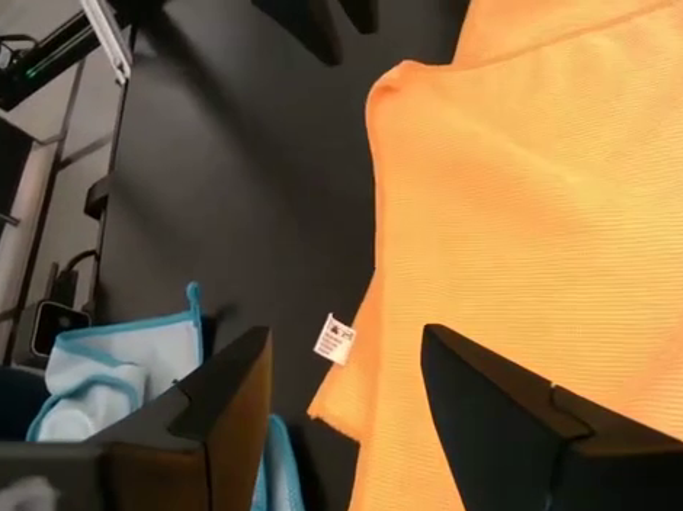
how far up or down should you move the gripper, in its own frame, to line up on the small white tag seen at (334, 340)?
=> 7.4cm down.
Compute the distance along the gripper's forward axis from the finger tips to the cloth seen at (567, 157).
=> 14.1cm.
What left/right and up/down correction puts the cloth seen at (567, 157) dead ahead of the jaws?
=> 12.3cm to the right, then 2.4cm up.
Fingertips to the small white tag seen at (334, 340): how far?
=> 15.0cm.
